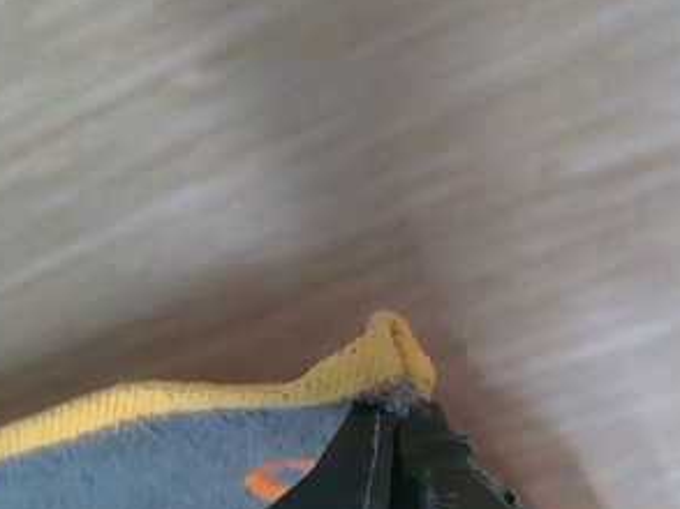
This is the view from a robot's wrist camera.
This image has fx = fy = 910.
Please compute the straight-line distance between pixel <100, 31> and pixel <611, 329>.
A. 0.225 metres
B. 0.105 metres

B

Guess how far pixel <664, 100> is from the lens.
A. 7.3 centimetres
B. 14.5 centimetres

B

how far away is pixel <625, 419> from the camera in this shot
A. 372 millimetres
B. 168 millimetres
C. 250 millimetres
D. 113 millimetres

B

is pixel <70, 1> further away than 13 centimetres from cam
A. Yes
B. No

A

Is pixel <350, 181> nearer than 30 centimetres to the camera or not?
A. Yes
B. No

A

